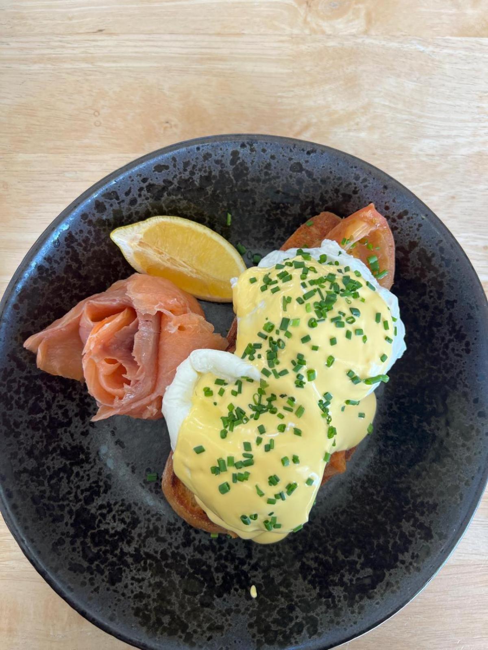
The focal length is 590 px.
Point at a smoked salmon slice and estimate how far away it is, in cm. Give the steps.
Pixel: (125, 343)
Opposite edges: (38, 367), (210, 323)
Span in the image = sqrt((210 - 38)^2 + (367 - 323)^2) = 178 px
True span: about 9.4 cm
Distance from the camera = focal length * true span / span in the image = 590 * 9.4 / 178 = 31.2 cm
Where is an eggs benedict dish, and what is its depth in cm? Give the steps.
Pixel: (284, 385)
Opposite edges: (203, 528), (380, 216)
Span in the image = sqrt((380 - 203)^2 + (528 - 216)^2) = 359 px
True span: about 16.8 cm
Distance from the camera = focal length * true span / span in the image = 590 * 16.8 / 359 = 27.6 cm
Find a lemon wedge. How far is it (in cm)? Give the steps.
Pixel: (181, 255)
Opposite edges: (115, 229), (239, 275)
Span in the image = sqrt((239 - 115)^2 + (275 - 229)^2) = 132 px
True span: about 7.4 cm
Distance from the camera = focal length * true span / span in the image = 590 * 7.4 / 132 = 33.1 cm
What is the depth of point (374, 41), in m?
0.37
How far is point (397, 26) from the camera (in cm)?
37.3
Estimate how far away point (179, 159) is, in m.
0.32
